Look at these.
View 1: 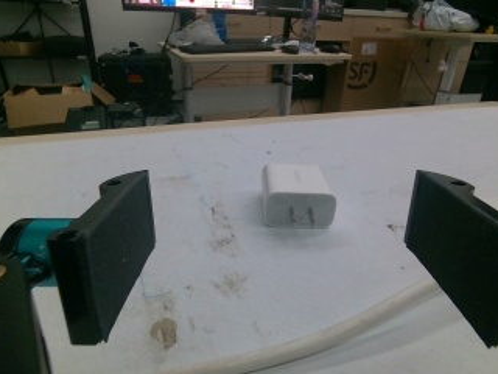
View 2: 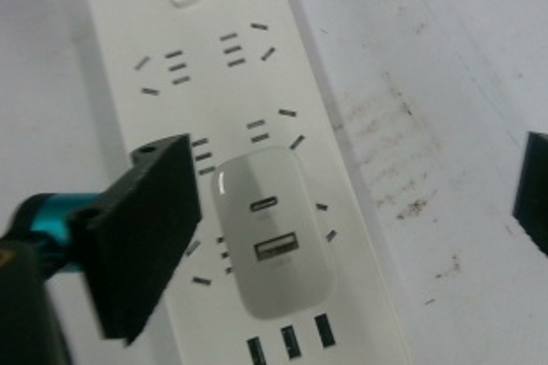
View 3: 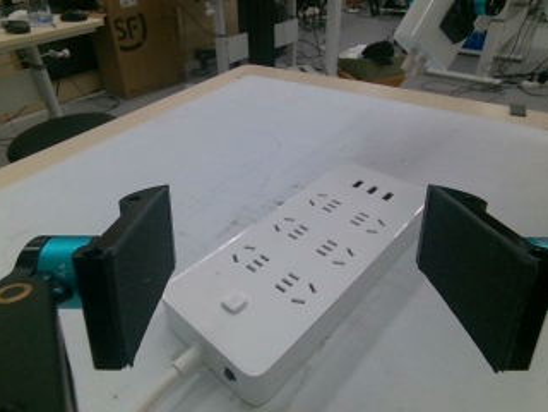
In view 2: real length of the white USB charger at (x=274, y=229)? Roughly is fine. 7 cm
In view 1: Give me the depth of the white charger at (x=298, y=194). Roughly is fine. 22 cm
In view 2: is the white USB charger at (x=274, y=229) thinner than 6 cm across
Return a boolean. True
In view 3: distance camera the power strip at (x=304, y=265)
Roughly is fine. 24 cm
